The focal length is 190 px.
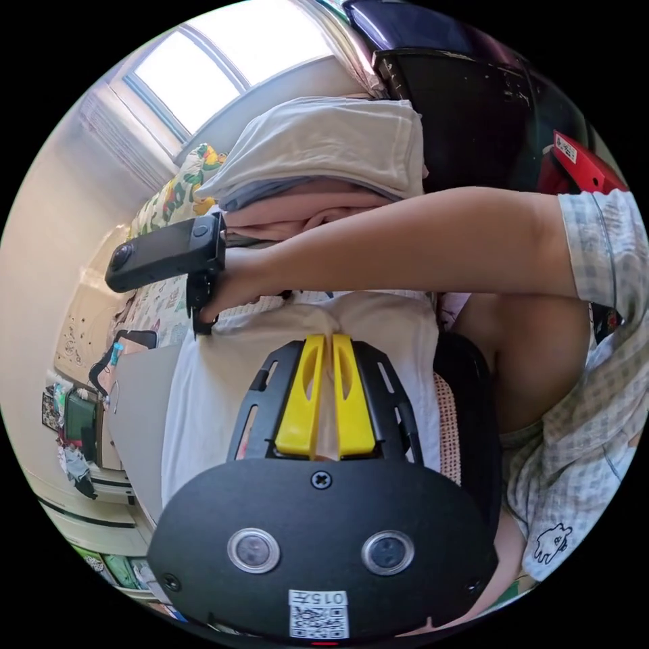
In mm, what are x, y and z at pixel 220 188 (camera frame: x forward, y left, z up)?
(270, 203, 271)

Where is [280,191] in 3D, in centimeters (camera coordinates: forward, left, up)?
(29.2, 8.4, 25.7)

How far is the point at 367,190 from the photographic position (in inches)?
10.17

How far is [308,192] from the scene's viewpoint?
10.92 inches

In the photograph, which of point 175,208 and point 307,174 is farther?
point 175,208

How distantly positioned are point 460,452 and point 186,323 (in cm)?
57.5

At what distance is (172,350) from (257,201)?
1.319 ft

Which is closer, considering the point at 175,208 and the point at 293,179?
the point at 293,179

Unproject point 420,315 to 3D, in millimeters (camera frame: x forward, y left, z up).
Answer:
(187, -100, 16)

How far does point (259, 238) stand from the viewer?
35.0 cm

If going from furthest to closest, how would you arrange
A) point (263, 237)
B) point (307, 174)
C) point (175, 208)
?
point (175, 208)
point (263, 237)
point (307, 174)

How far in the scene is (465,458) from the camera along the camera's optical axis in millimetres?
134

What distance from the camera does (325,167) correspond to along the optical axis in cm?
22.1

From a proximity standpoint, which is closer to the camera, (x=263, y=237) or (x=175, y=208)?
(x=263, y=237)

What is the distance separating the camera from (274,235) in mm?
338

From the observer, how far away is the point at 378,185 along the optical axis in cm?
23.2

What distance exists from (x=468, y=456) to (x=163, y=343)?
697 millimetres

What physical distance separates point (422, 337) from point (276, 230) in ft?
1.037

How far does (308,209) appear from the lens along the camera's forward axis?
0.946 feet

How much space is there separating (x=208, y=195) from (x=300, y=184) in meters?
0.192

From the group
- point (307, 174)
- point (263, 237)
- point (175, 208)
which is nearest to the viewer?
point (307, 174)

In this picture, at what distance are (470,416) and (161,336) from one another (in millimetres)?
747

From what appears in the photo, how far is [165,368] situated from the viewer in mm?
370
